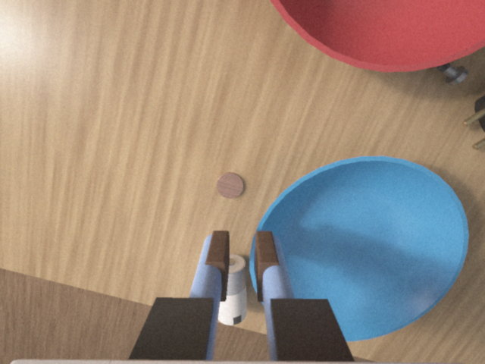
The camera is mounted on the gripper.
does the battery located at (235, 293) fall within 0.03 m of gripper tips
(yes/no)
no
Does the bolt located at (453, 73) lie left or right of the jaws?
right
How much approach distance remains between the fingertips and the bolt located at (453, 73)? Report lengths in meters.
0.036 m
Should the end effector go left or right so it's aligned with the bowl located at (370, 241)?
right
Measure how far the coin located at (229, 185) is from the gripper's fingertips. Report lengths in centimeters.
5.2 cm
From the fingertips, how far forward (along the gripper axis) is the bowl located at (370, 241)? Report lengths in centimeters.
4.3 cm
